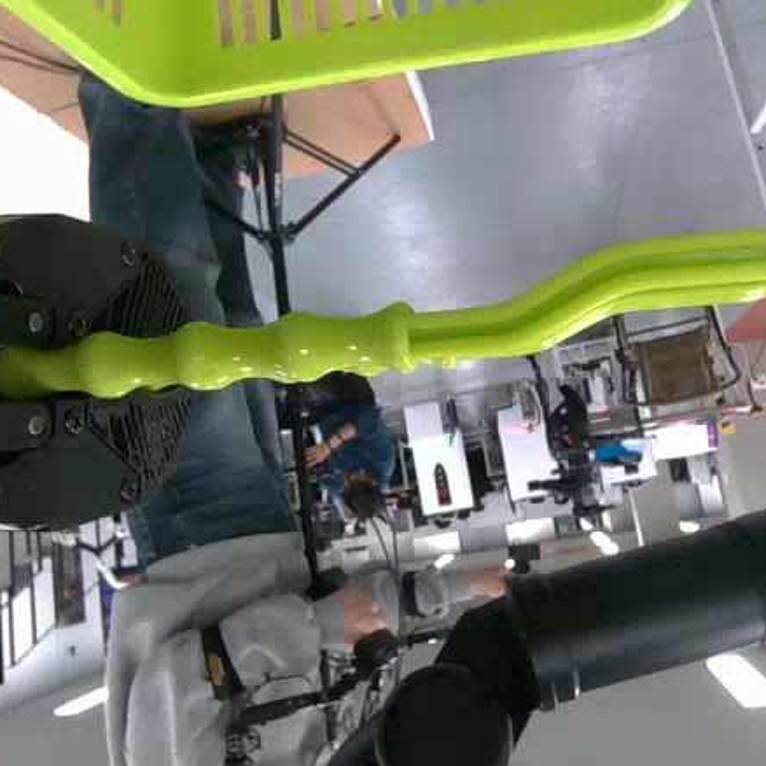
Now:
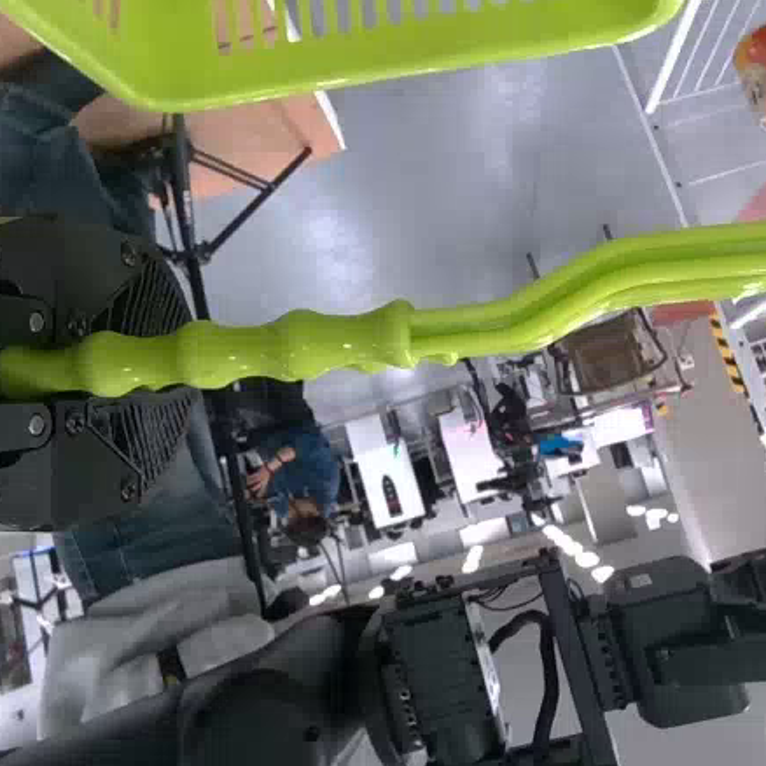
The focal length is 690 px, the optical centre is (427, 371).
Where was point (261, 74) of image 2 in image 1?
moved
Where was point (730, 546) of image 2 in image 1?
out of view
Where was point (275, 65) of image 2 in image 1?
moved
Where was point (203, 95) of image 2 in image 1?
moved
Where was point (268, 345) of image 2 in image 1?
moved
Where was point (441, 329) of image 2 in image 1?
moved
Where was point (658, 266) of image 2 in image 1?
moved
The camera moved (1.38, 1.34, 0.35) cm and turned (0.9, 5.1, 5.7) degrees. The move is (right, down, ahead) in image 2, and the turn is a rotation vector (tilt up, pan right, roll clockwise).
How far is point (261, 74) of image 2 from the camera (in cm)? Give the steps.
Match in image 1: it moved, so can't triangulate
Depth: about 31.7 cm
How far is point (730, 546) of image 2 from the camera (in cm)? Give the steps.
Match in image 1: out of view, so can't triangulate
Depth: about 538.8 cm
